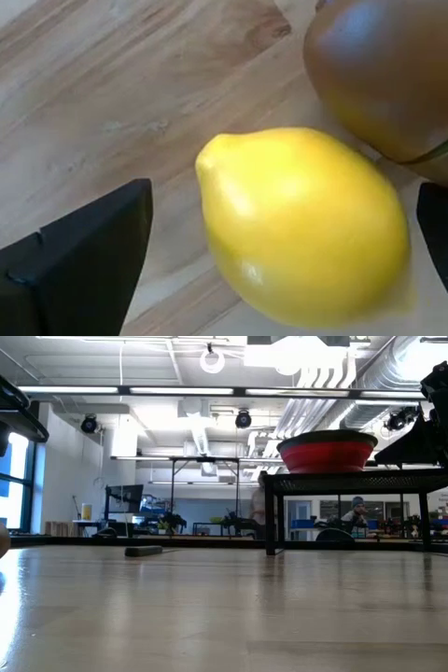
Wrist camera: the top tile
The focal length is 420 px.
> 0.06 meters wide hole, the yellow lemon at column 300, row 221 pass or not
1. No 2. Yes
2.
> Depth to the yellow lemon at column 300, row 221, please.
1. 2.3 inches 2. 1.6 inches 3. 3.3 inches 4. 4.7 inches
3.
